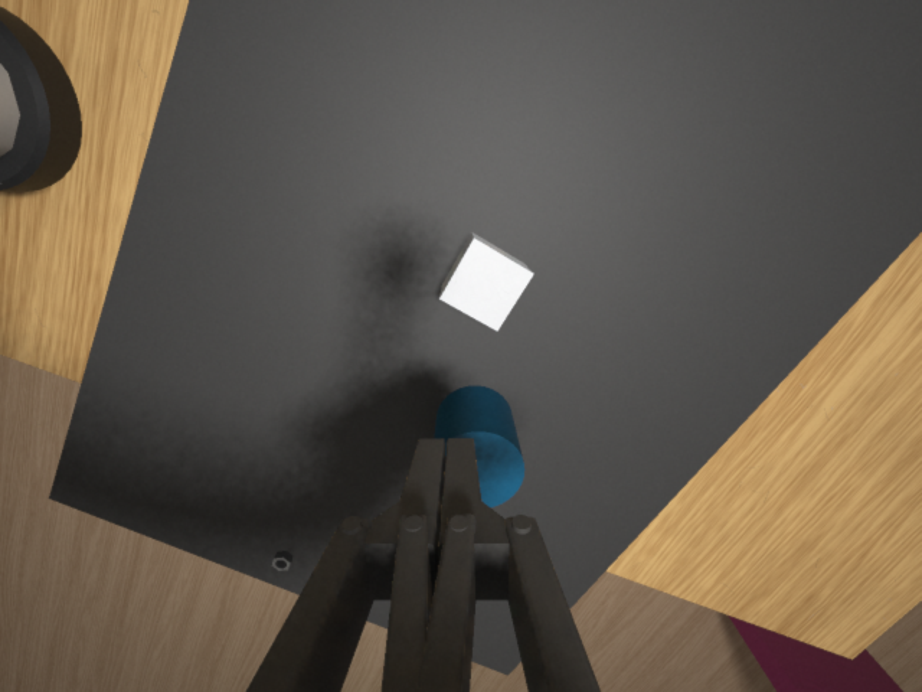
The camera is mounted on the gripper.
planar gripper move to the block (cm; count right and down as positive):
(1.5, -3.9)
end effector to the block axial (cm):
9.5
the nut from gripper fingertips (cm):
26.4
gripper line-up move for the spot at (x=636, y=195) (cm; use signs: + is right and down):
(10.1, -8.0)
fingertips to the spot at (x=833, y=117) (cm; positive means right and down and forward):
(20.0, -11.9, 13.9)
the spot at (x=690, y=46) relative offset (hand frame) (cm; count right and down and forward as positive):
(11.8, -15.0, 13.8)
